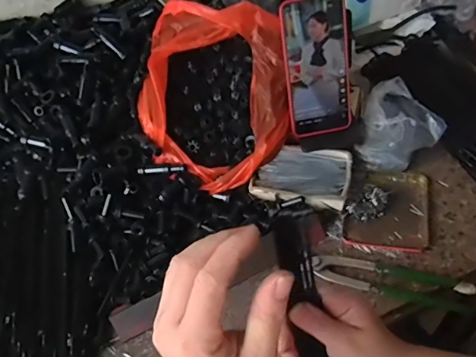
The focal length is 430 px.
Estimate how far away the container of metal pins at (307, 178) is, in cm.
58.1
